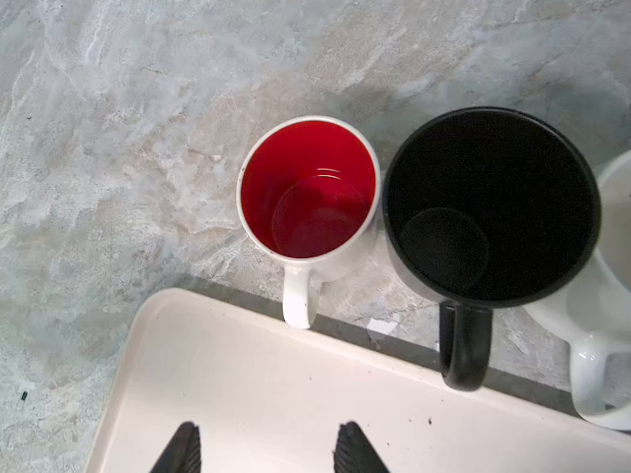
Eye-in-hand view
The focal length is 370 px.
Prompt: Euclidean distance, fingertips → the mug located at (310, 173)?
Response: 7.9 inches.

